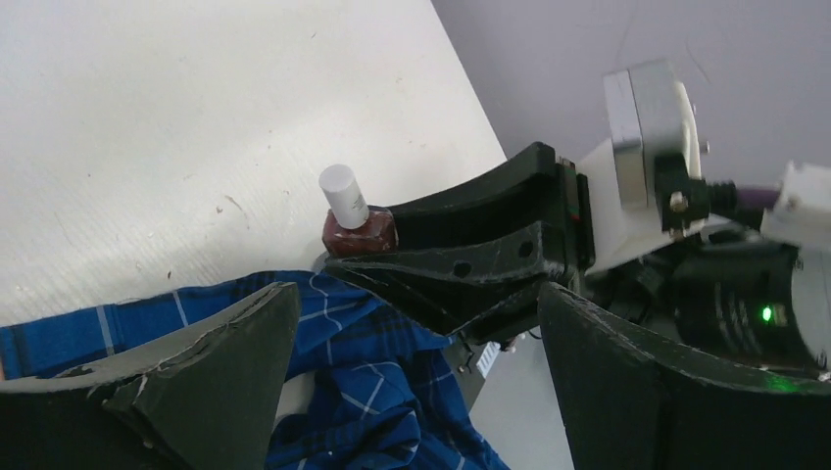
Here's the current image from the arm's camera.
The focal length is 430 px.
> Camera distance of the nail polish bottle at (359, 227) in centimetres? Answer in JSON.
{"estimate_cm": 21.0}
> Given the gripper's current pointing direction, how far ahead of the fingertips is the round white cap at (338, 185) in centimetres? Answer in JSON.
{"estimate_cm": 5.4}
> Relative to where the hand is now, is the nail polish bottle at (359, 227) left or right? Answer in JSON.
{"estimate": "left"}
